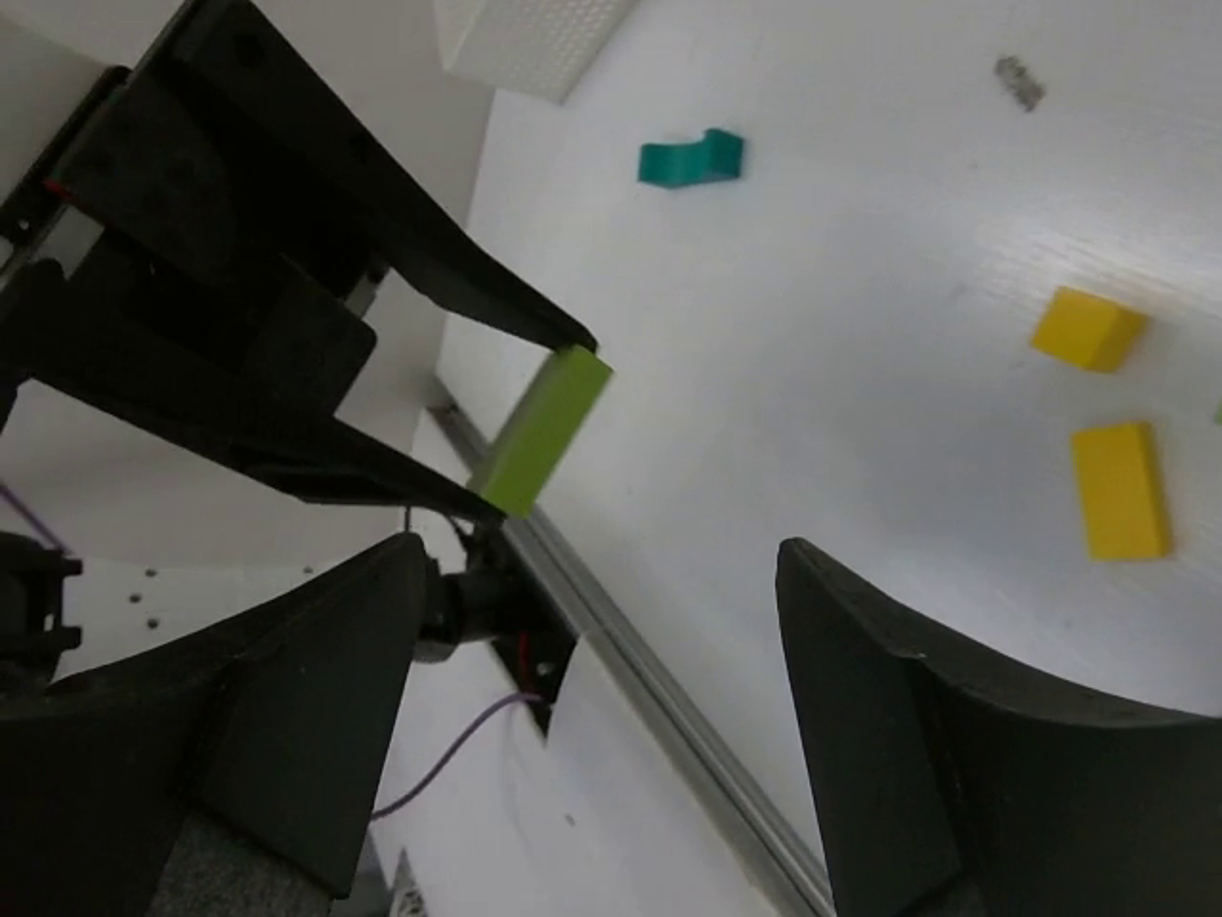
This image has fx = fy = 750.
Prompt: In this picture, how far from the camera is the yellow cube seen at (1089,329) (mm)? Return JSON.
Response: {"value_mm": 273}

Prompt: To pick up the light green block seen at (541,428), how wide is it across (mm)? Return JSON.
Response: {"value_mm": 18}

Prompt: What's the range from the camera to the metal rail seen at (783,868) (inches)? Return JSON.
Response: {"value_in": 16.7}

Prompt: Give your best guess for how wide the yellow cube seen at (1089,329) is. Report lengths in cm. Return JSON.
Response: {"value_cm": 3.3}

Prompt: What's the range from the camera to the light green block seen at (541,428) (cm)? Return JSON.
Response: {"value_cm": 20.6}

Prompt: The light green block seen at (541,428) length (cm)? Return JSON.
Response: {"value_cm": 4.9}

